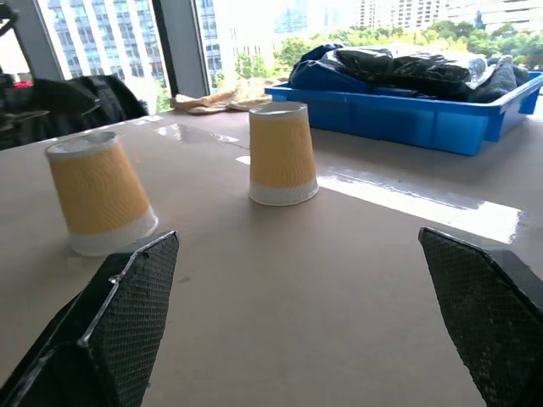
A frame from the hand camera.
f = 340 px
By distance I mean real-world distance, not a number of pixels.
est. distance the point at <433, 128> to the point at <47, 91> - 16.0 inches
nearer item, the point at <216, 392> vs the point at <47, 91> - the point at <216, 392>
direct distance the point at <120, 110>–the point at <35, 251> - 36.0 inches
